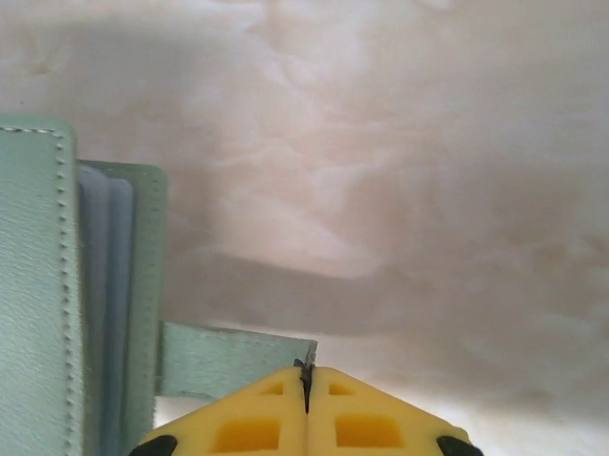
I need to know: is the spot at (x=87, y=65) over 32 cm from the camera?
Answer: No.
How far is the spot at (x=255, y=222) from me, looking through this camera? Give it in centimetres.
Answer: 13.7 cm.
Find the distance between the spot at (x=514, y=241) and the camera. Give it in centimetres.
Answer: 11.4 cm.
